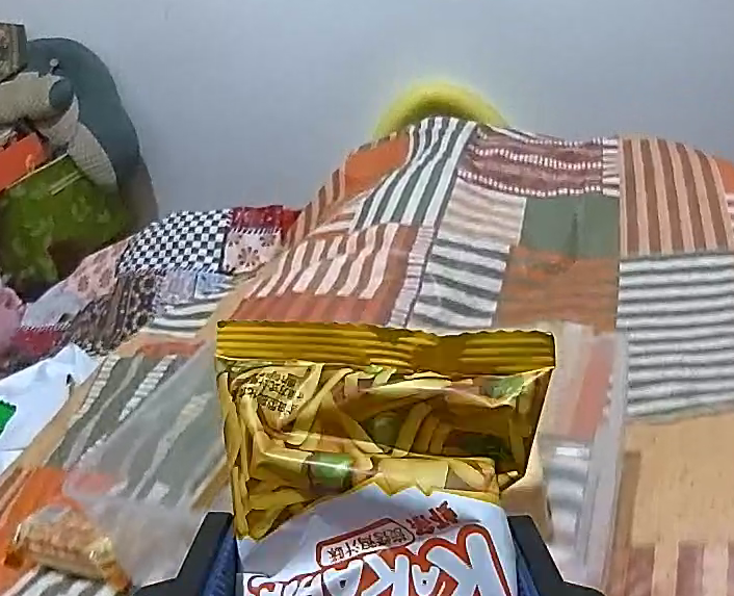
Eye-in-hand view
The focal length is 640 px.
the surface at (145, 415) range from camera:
17.4 inches
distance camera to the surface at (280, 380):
4.5 inches
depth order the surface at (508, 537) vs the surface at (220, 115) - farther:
the surface at (220, 115)
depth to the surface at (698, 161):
27.5 inches
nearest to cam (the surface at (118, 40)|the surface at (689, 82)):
the surface at (689, 82)
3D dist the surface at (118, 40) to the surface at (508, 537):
76.0 inches
